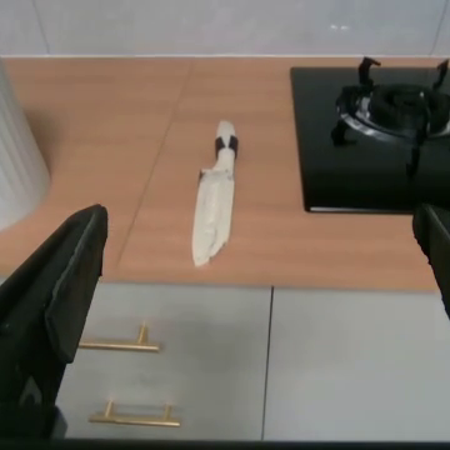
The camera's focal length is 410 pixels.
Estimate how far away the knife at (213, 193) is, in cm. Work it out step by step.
True size ≈ 3.9 cm
Edges: (198, 192), (232, 195)
Size in the image = √((232 − 198)² + (195 − 192)²) = 34 px
Distance = focal length × true size / size in the image = 410 × 3.9 / 34 = 47.0 cm
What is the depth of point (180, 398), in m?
0.60
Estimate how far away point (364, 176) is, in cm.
48.7
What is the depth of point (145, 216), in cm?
43.6
